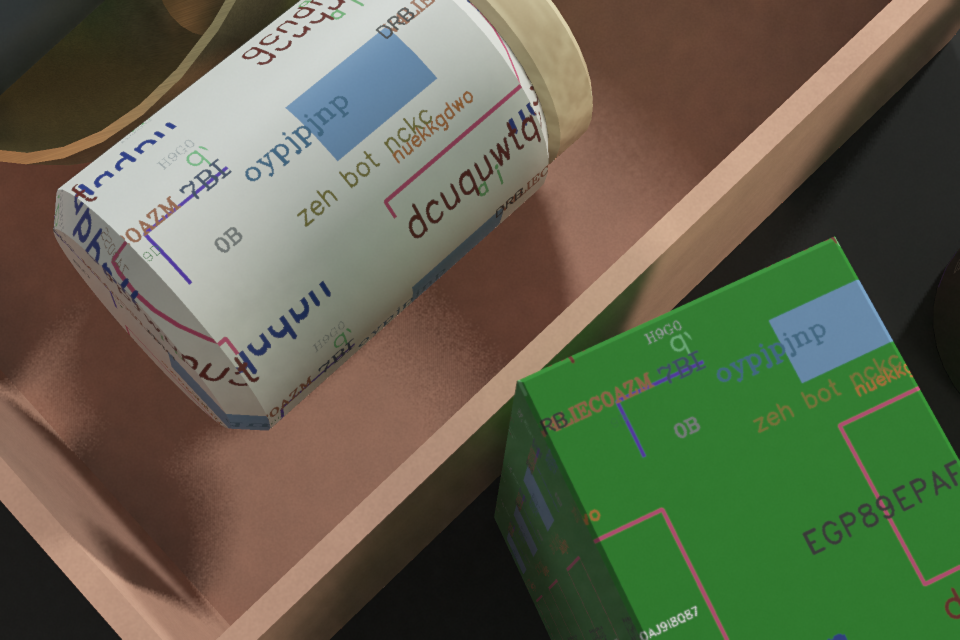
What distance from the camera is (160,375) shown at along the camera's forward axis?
41.0cm

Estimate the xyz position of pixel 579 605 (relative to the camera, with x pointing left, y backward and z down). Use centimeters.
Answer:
(-2.0, -27.1, 5.7)

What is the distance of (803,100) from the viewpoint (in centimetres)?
30.8

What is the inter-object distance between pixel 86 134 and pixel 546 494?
0.684 feet

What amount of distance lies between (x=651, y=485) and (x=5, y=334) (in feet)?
0.878

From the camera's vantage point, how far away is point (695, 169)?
42.8 centimetres

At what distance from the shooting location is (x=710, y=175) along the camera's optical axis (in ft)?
0.994

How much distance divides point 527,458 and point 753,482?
0.050 m

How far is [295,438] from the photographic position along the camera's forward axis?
405 mm

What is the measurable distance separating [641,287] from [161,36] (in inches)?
7.36

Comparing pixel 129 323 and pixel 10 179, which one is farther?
pixel 10 179

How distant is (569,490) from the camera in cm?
20.9

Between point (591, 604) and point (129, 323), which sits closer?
point (591, 604)

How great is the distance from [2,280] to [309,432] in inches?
4.23

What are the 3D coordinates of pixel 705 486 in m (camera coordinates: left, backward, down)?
(-0.035, -0.209, 0.026)

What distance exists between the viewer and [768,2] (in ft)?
1.453

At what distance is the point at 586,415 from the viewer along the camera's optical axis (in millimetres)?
211

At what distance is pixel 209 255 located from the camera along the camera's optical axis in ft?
0.881

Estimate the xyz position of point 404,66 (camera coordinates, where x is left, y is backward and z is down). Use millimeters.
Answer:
(16, -285, -54)

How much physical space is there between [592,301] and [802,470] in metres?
0.094

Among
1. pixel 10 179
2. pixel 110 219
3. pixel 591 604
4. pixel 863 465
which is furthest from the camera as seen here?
pixel 10 179

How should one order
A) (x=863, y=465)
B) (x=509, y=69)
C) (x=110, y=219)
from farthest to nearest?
(x=509, y=69), (x=110, y=219), (x=863, y=465)

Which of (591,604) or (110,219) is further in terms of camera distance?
(110,219)
